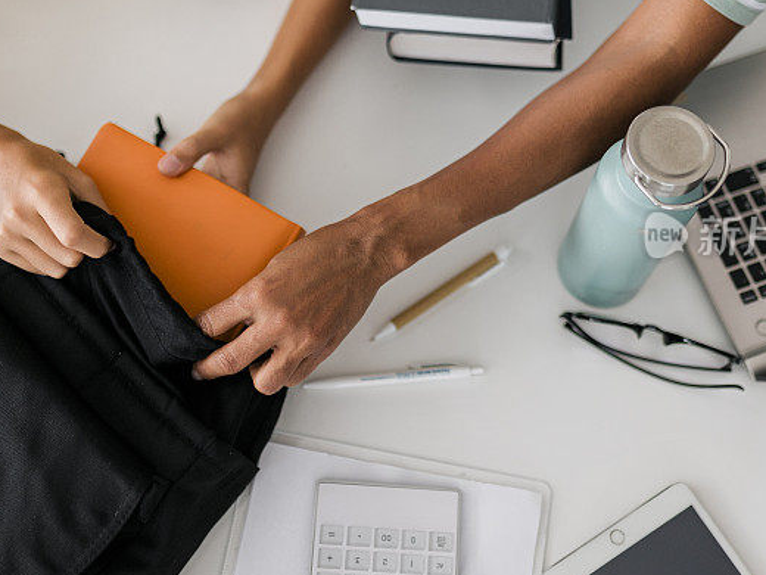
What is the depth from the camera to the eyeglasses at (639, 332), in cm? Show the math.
Edges: (558, 318), (744, 386)
Physical span parallel to the image plane ~ 18.5 cm
Apparent span = sqrt((744 - 558)**2 + (386 - 318)**2) = 198 px
Focal length ~ 810 px
Distance = focal length * physical span / apparent span = 810 * 18.5 / 198 = 75.7 cm
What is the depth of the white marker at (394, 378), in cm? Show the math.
Edges: (304, 385), (484, 368)
Physical span parallel to the image plane ~ 16.7 cm
Apparent span = sqrt((484 - 304)**2 + (385 - 368)**2) = 181 px
Distance = focal length * physical span / apparent span = 810 * 16.7 / 181 = 74.7 cm
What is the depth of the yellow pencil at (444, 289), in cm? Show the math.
Edges: (373, 341), (510, 249)
Physical span parallel to the image plane ~ 15.7 cm
Apparent span = sqrt((510 - 373)**2 + (341 - 249)**2) = 165 px
Distance = focal length * physical span / apparent span = 810 * 15.7 / 165 = 77.1 cm
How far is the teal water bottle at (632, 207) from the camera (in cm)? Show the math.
Edges: (698, 116), (580, 302)
Physical span parallel to the image plane ~ 17.1 cm
Apparent span = sqrt((698 - 580)**2 + (302 - 116)**2) = 220 px
Distance = focal length * physical span / apparent span = 810 * 17.1 / 220 = 63.0 cm
